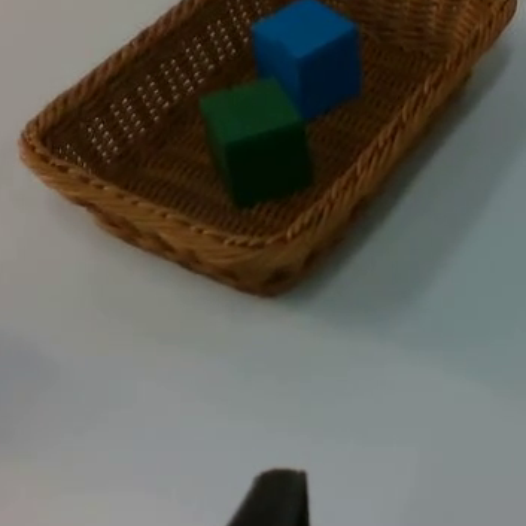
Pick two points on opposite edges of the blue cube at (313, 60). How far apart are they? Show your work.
Actual size ≈ 7.0 cm
Opposite edges: (285, 8), (337, 105)
Apparent size = √((337 - 285)² + (105 - 8)²) = 110 px
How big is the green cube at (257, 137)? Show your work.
Actual size ≈ 6.9 cm
Opposite edges: (243, 86), (275, 199)
Apparent size = √((275 - 243)² + (199 - 86)²) = 117 px
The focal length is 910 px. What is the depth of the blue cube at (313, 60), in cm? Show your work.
Distance from the camera = focal length · actual size / apparent size = 910 · 7.0 / 110 = 57.9 cm
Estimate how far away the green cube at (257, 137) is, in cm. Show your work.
Distance from the camera = focal length · actual size / apparent size = 910 · 6.9 / 117 = 53.7 cm
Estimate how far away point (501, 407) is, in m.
0.459
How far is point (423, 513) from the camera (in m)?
0.423
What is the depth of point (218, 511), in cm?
42.9
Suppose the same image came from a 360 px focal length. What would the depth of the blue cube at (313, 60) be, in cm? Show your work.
Distance from the camera = focal length · actual size / apparent size = 360 · 7.0 / 110 = 22.9 cm
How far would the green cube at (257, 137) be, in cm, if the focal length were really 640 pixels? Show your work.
Distance from the camera = focal length · actual size / apparent size = 640 · 6.9 / 117 = 37.7 cm
